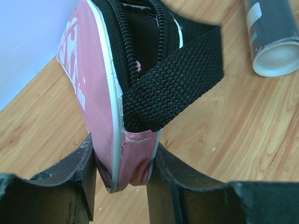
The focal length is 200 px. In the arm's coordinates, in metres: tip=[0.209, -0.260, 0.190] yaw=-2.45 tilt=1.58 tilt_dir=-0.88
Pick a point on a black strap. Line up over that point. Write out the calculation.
Black strap: at (176, 79)
Where the gripper would land: (176, 202)
Gap right in the picture ≈ 0.049 m
Gap up in the picture ≈ -0.027 m, after correcting for the viewing angle (in raw pixels, the point is above the landing spot)
Picture right, in the arm's axes = (cos(yaw), sin(yaw)) = (cos(-2.45), sin(-2.45)) = (-0.770, -0.638)
Picture up, in the arm's axes = (-sin(yaw), cos(yaw)) = (0.638, -0.770)
Move = gap right * picture right + gap up * picture up = 0.049 * (-0.770, -0.638) + (-0.027) * (0.638, -0.770) = (-0.055, -0.010) m
New position = tip + move = (0.209, -0.260) + (-0.055, -0.010) = (0.154, -0.270) m
Distance to move = sqrt((-0.055)^2 + (-0.010)^2) = 0.056 m
Lined up before moving (within 0.02 m)? 0.056 >= 0.02, so no
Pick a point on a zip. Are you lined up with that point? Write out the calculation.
Zip: at (122, 41)
Where the gripper would land: (176, 202)
Gap right in the picture ≈ 0.032 m, after correcting for the viewing angle (in raw pixels, the point is left of the landing spot)
Gap up in the picture ≈ -0.004 m
Picture right, in the arm's axes = (cos(yaw), sin(yaw)) = (cos(-2.45), sin(-2.45)) = (-0.770, -0.638)
Picture up, in the arm's axes = (-sin(yaw), cos(yaw)) = (0.638, -0.770)
Move = gap right * picture right + gap up * picture up = 0.032 * (-0.770, -0.638) + (-0.004) * (0.638, -0.770) = (-0.027, -0.017) m
New position = tip + move = (0.209, -0.260) + (-0.027, -0.017) = (0.182, -0.277) m
Distance to move = sqrt((-0.027)^2 + (-0.017)^2) = 0.032 m
Lined up (within 0.02 m)? 0.032 >= 0.02, so no
